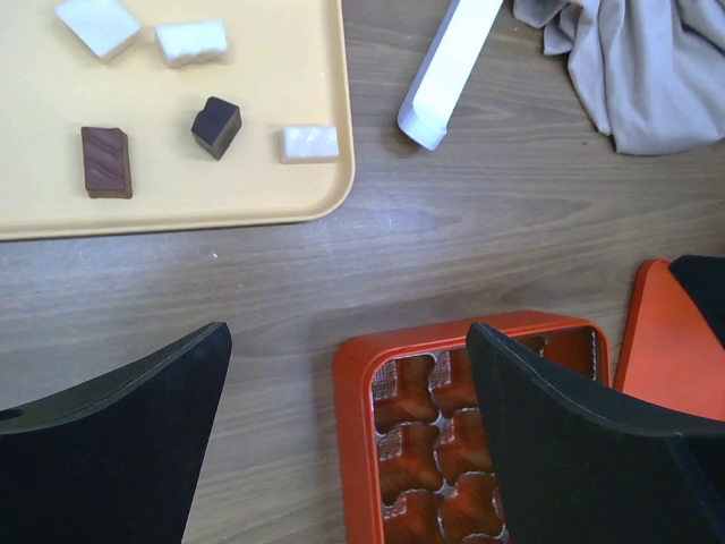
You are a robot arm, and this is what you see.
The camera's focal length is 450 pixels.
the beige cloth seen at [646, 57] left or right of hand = right
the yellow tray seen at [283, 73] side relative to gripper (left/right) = left
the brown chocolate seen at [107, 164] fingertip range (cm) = 16.6
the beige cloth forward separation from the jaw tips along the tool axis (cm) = 27.5
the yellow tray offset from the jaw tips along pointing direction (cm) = 19.1
